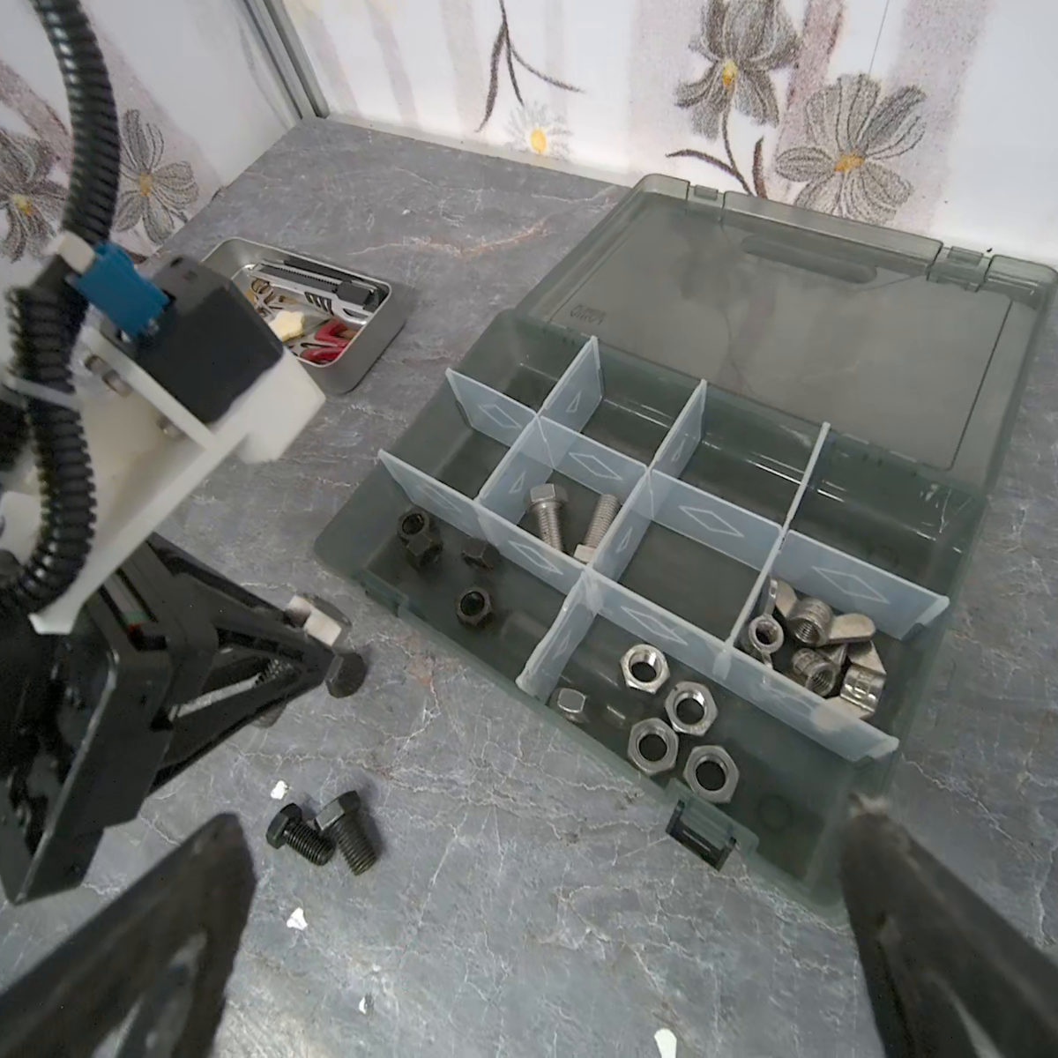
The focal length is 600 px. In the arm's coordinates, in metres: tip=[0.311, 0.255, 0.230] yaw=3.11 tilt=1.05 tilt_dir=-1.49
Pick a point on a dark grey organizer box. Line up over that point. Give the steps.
Dark grey organizer box: pixel (695, 545)
Spot straight below the gripper: (625, 904)
Error right in the image: about 0.053 m
Error up in the image: about 0.167 m
Image right, in the arm's axes = (cos(yaw), sin(yaw)) = (cos(3.11), sin(3.11)) = (-1.000, 0.032)
Image up, in the arm's axes = (-sin(yaw), cos(yaw)) = (-0.032, -1.000)
Move = error right * image right + error up * image up = 0.053 * (-1.000, 0.032) + 0.167 * (-0.032, -1.000) = (-0.058, -0.165) m
New position = tip + move = (0.311, 0.255) + (-0.058, -0.165) = (0.253, 0.090) m
Distance to move = sqrt((-0.058)^2 + (-0.165)^2) = 0.175 m
Lined up already (within 0.02 m)? 0.175 >= 0.02, so no
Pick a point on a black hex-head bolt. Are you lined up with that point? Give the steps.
Black hex-head bolt: pixel (342, 813)
Spot straight below the gripper: (625, 904)
Error right in the image: about -0.135 m
Error up in the image: about 0.035 m
Image right, in the arm's axes = (cos(yaw), sin(yaw)) = (cos(3.11), sin(3.11)) = (-1.000, 0.032)
Image up, in the arm's axes = (-sin(yaw), cos(yaw)) = (-0.032, -1.000)
Move = error right * image right + error up * image up = -0.135 * (-1.000, 0.032) + 0.035 * (-0.032, -1.000) = (0.134, -0.039) m
New position = tip + move = (0.311, 0.255) + (0.134, -0.039) = (0.445, 0.216) m
Distance to move = sqrt(0.134^2 + (-0.039)^2) = 0.140 m
Lined up (within 0.02 m)? 0.140 >= 0.02, so no
